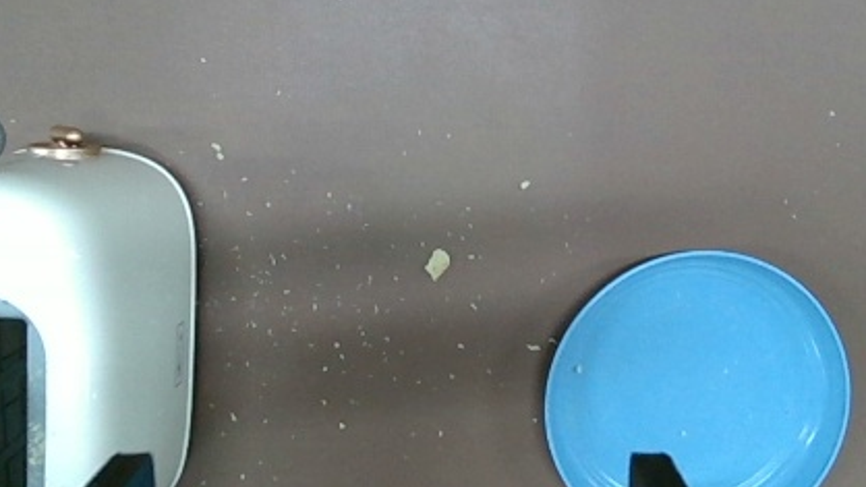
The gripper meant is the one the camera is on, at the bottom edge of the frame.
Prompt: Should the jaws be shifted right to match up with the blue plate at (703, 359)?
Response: yes

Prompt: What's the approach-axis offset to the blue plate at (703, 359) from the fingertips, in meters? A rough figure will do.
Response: Along the tool axis, the blue plate at (703, 359) sits beyond the tool tip by 0.35 m.

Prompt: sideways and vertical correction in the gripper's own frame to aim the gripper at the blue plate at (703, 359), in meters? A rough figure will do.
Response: To center the blue plate at (703, 359) on the tool axis, the gripper moves 0.18 m to the right and 0.10 m down.

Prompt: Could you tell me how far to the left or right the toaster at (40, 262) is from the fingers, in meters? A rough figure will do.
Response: The lateral shift required before the jaws line up with the toaster at (40, 262) is 0.17 m to the left.

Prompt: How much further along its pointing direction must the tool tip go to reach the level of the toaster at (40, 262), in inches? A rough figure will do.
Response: Depth-wise, along the approach, the toaster at (40, 262) lies in front of the fingers by 7 in.

